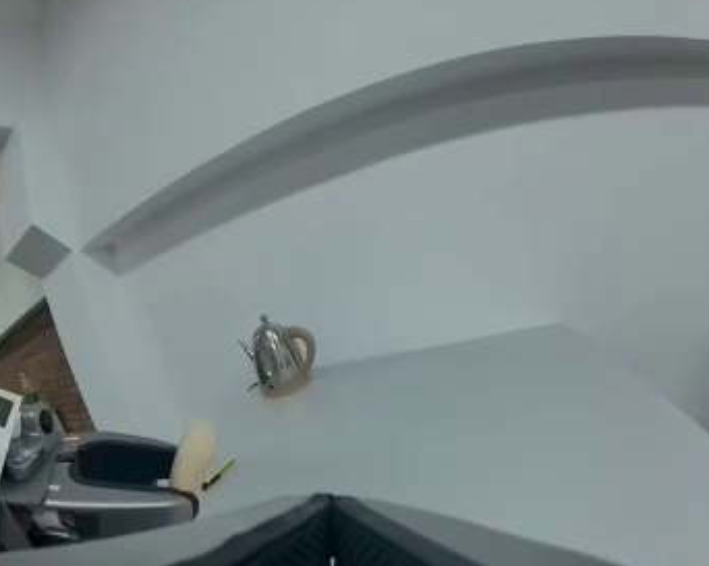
Prompt: Tell me the distance between point (496, 324) and point (481, 208). Report lengths in inches. No need to be exact.
Response: 13

Prompt: So how much further back is point (496, 324) than point (564, 382), then in inches? No need to be exact.
Response: 14

Prompt: From the camera's point of view, which is nearer: point (542, 442) or point (303, 399)?
Response: point (542, 442)

Prompt: closer one? point (345, 359) / point (481, 208)
Response: point (481, 208)

Prompt: How far is it from point (345, 359) over to point (303, 399) in inches? No need to be exact.
Response: 10

Prompt: Please report the distance between the lens and point (436, 121). Report lengths in inches. No need to be exact.
Response: 33

